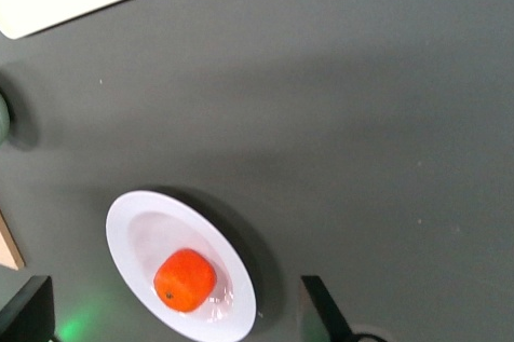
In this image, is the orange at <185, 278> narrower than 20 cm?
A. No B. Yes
B
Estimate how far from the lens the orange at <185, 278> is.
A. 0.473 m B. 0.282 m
A
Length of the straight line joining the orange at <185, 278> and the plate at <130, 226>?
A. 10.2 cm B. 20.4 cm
A
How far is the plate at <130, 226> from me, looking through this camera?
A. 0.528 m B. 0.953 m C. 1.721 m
A
